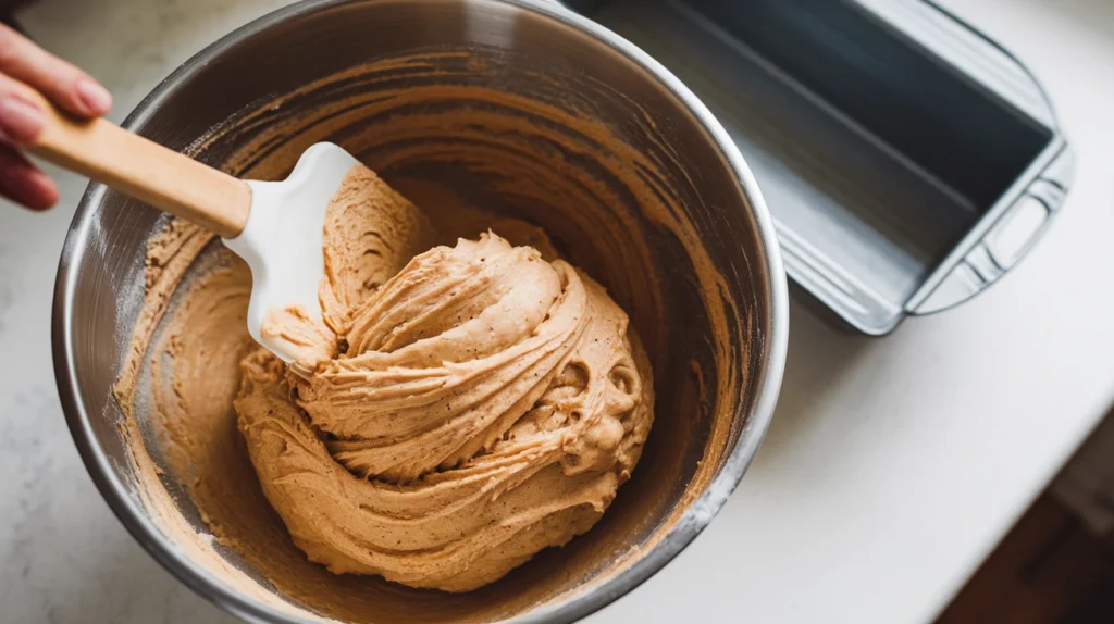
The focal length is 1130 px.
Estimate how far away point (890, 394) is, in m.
0.46
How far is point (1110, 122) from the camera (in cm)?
50.3
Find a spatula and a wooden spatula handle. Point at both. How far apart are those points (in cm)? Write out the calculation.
Spatula: at (215, 203), depth: about 36.6 cm
Wooden spatula handle: at (144, 171), depth: about 34.1 cm
Offset in the image plane: about 1.6 cm
Depth offset = 36.6 - 34.1 = 2.5 cm
Distance = sqrt(offset in the image plane^2 + depth offset^2) = sqrt(1.6^2 + 2.5^2) = 3.0 cm
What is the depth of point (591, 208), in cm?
44.7
